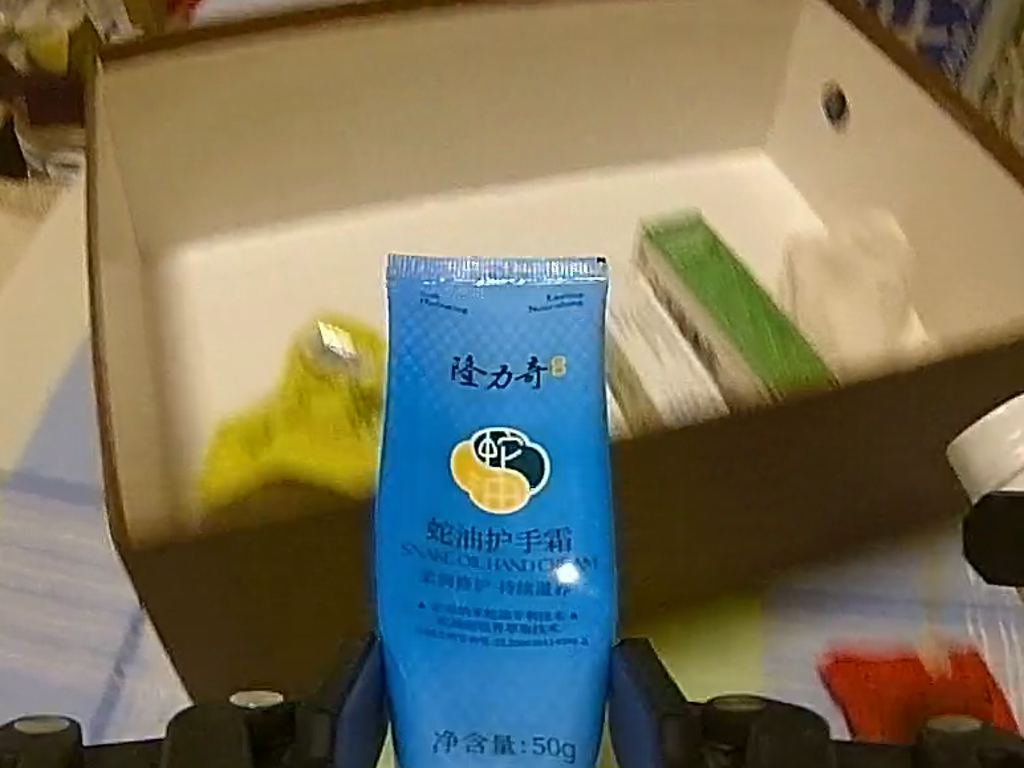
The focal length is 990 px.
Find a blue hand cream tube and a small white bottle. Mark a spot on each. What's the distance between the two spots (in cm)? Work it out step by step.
Blue hand cream tube: pixel (494, 519), depth ~ 16.7 cm
Small white bottle: pixel (1016, 447), depth ~ 18.4 cm
Gap across the image ~ 10.7 cm
Depth gap = 18.4 - 16.7 = 1.7 cm
Distance = sqrt(gap across the image**2 + depth gap**2) = sqrt(10.7**2 + 1.7**2) = 10.8 cm
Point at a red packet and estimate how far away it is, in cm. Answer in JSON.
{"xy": [884, 693], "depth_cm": 31.0}
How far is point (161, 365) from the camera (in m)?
0.405
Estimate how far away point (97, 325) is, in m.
0.263
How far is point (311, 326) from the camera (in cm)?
41.6
